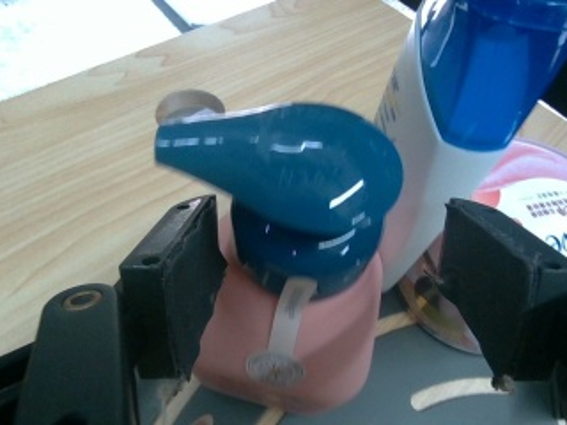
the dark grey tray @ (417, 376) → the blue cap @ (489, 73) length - 0.158 meters
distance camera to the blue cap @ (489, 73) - 0.093 meters
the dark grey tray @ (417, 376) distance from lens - 0.196 meters
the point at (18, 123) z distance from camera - 0.268 meters
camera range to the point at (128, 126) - 0.274 meters
